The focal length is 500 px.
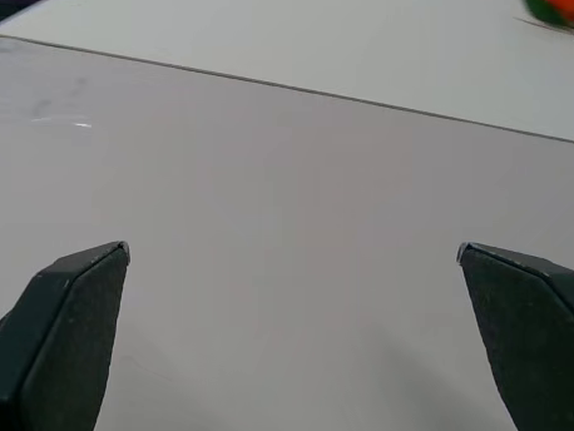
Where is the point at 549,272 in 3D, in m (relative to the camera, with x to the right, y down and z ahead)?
(0.041, 0.009, 0.080)

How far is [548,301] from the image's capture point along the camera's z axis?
76 millimetres

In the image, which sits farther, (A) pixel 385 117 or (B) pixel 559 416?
(A) pixel 385 117

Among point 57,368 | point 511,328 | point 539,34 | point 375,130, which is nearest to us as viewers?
point 57,368

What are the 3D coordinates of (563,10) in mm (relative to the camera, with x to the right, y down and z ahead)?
(223, -166, 414)

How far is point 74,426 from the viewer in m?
0.068

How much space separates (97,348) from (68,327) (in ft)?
0.048

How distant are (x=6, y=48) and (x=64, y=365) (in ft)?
0.984

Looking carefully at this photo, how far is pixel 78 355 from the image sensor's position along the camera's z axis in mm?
70

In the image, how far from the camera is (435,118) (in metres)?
0.270

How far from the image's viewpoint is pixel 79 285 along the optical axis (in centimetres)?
7.2

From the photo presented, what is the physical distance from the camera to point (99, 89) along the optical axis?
0.262 meters

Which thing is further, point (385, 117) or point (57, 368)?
point (385, 117)

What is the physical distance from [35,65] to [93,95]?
0.184 ft

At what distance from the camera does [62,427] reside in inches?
2.52

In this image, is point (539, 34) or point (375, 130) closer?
point (375, 130)

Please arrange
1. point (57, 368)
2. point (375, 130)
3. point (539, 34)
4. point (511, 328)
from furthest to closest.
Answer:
point (539, 34) > point (375, 130) > point (511, 328) > point (57, 368)

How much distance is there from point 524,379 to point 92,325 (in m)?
0.071

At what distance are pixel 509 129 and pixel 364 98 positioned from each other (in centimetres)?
7.8

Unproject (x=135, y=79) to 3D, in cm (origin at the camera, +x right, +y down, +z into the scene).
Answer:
(-8.6, -7.7, 27.6)

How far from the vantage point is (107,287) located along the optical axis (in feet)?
0.281

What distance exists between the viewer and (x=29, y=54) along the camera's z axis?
292mm

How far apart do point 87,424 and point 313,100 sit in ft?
0.741
